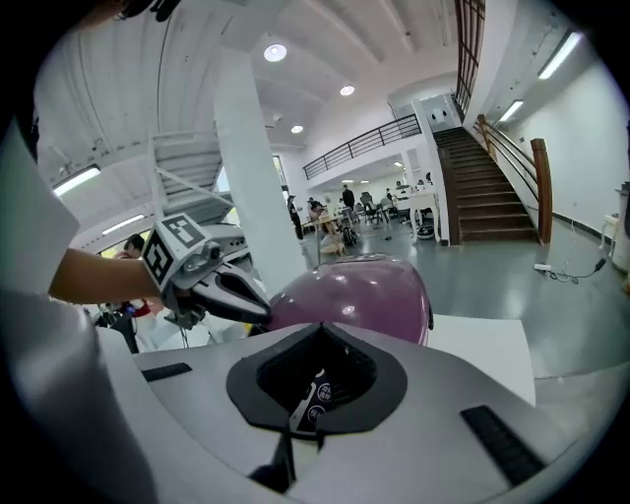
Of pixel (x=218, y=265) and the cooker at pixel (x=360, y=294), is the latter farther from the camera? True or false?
false
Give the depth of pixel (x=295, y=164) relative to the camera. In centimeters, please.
That's 686.6 cm.
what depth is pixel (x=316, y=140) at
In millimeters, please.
It's 6245 mm away.
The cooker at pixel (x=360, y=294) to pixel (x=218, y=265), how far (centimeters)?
Best guess: 20.7 cm.
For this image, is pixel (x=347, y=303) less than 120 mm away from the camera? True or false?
false
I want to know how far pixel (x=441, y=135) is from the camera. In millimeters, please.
3083 mm, roughly.
